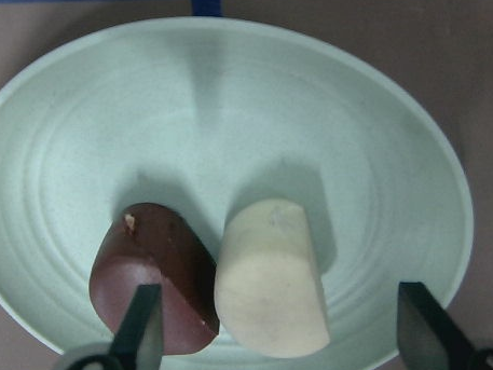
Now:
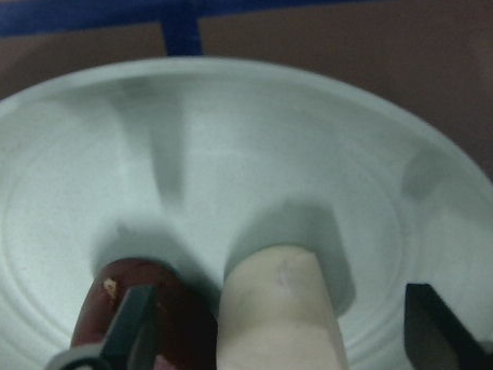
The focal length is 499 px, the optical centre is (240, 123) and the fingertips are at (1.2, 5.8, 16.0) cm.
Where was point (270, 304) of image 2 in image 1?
[262, 240]
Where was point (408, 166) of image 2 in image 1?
[385, 132]
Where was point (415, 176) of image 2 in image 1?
[391, 142]
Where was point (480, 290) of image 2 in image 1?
[440, 248]
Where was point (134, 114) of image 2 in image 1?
[162, 72]
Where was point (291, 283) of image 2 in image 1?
[281, 224]
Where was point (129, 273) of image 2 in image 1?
[146, 212]
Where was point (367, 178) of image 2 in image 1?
[350, 142]
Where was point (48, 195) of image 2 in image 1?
[83, 141]
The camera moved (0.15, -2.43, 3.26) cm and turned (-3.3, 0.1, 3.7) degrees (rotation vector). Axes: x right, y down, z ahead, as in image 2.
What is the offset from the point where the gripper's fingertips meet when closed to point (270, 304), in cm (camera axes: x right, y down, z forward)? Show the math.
Same point in image 1: (262, 240)
Lens distortion: small
Corrected for the turn = (262, 240) rotated by (3.3, -0.1, -3.7) degrees = (267, 208)
Shift in y = 208 − 304 = -96 px
Pixels from centre = 208 − 123 = 85 px
Depth = (focal length × move down − pixels from centre × move ahead) / shift = (499 × (-2.43) − 85 × 3.26) / (-96) = (-1212.57 − 277.1) / (-96) = -1489.67 / (-96) = 15.5 cm
Right of the camera = (x − centre x) × depth / focal length = (270 − 240) × 15.5 / 499 = 0.9 cm
Down from the camera = (y − centre y) × depth / focal length = (304 − 123) × 15.5 / 499 = 5.6 cm
From the fingertips = (right, down, depth) − fingertips = (0.9, 5.6, 15.5) − (1.2, 5.8, 16.0) = (-0.3, -0.2, -0.5) cm
Would the fingertips close on that exact spot? yes
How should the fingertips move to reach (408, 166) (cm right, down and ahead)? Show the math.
Same point in image 1: (385, 132)
Lens distortion: small
Corrected for the turn = (385, 132) rotated by (3.3, -0.1, -3.7) degrees = (384, 94)
Shift in y = 94 − 166 = -72 px
Pixels from centre = 94 − 123 = -29 px
Depth = (focal length × move down − pixels from centre × move ahead) / shift = (499 × (-2.43) − (-29) × 3.26) / (-72) = (-1212.57 − (-94.54)) / (-72) = -1118.03 / (-72) = 15.5 cm
Right of the camera = (x − centre x) × depth / focal length = (408 − 240) × 15.5 / 499 = 5.2 cm
Down from the camera = (y − centre y) × depth / focal length = (166 − 123) × 15.5 / 499 = 1.3 cm
From the fingertips = (right, down, depth) − fingertips = (5.2, 1.3, 15.5) − (1.2, 5.8, 16.0) = (4.0, -4.5, -0.5) cm
Would the fingertips close on that exact spot? no
